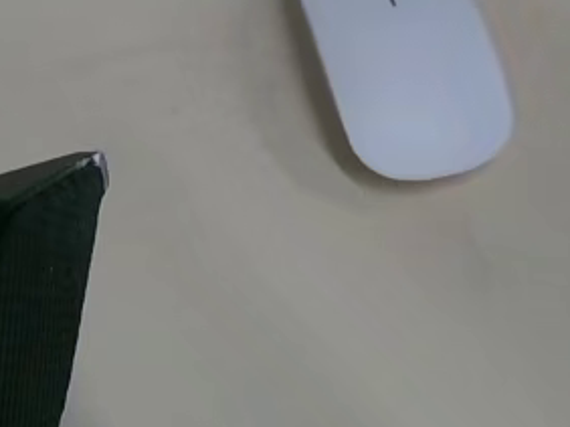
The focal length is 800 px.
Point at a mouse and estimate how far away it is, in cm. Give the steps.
Location: (397, 51)
Opposite edges: (326, 76), (483, 23)
Apparent size = sqrt((483 - 326)**2 + (76 - 23)**2) = 166 px
Physical size ~ 5.7 cm
Depth = focal length * physical size / apparent size = 800 * 5.7 / 166 = 27.5 cm
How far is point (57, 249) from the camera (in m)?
0.085
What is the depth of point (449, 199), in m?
0.231
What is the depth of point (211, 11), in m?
0.278
